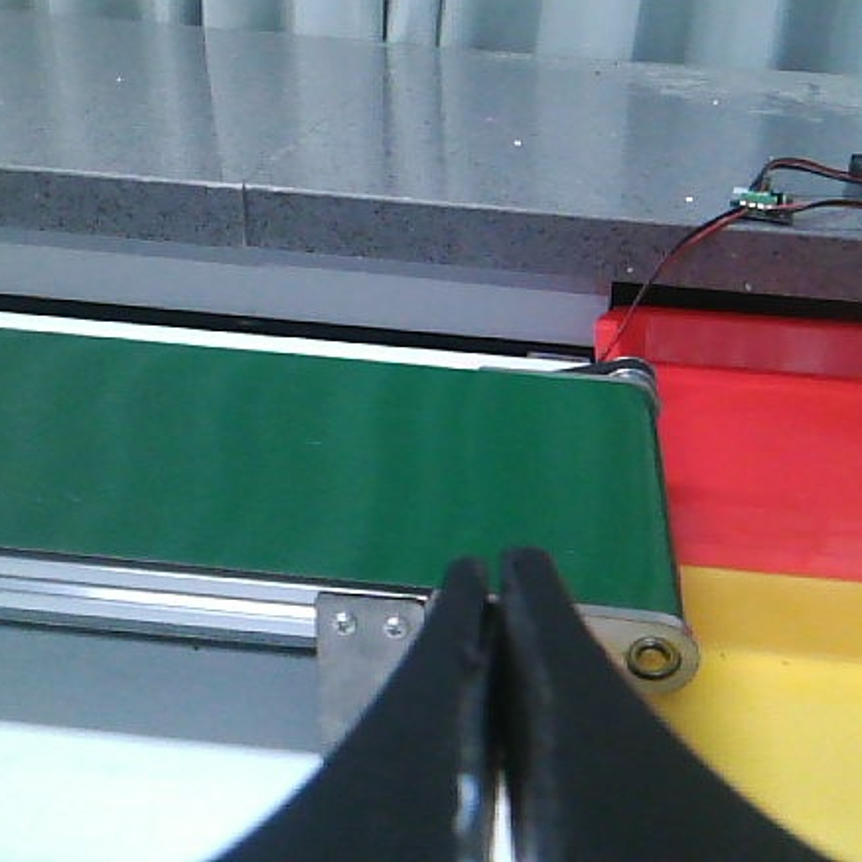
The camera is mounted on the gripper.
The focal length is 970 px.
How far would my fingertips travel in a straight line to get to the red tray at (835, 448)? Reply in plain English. About 43.8 centimetres.
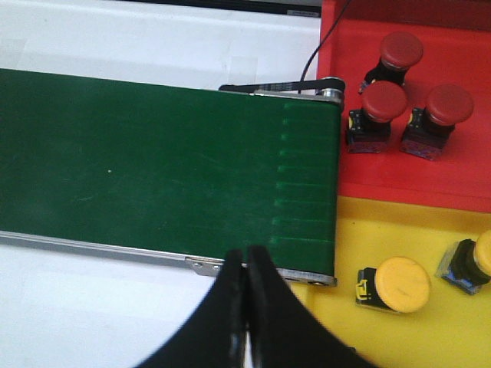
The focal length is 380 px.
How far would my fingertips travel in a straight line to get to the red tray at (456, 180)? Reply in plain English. About 32.7 centimetres.
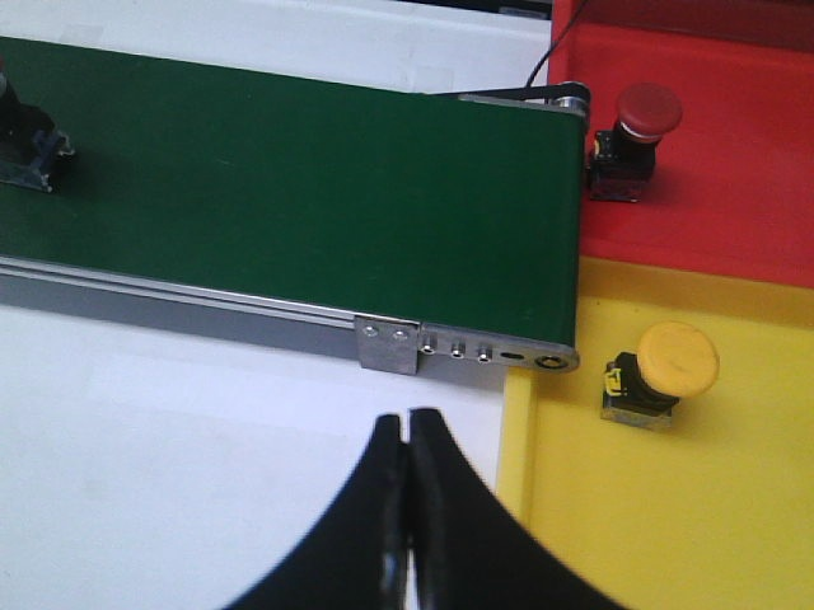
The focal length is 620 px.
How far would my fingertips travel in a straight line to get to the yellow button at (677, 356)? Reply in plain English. About 22.2 centimetres.
